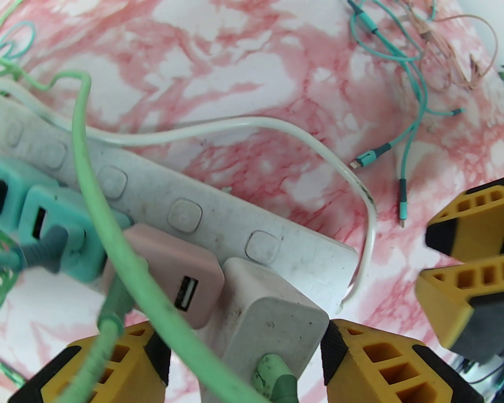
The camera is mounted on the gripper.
Q1. Should the photographer's focus distance for the white socket strip at (220,205) be set farther or nearer compared with that for the pink plug at (173,260)?
A1. Farther.

Q2. If the frame were rotated by two half-turns, where would the pink plug at (173,260) sit relative to the white plug at (271,311), left or right?
A2. Left.

Q3. Using a heat-style depth colormap where near is light and far is dark, would the pink plug at (173,260) or the white socket strip at (220,205) be the darker patch? Answer the pink plug at (173,260) or the white socket strip at (220,205).
A3. The white socket strip.

Q4. If paper is unrolled rightward across the image from beyond both, which of the pink plug at (173,260) or the white plug at (271,311) vanishes under it first?
A4. The pink plug.

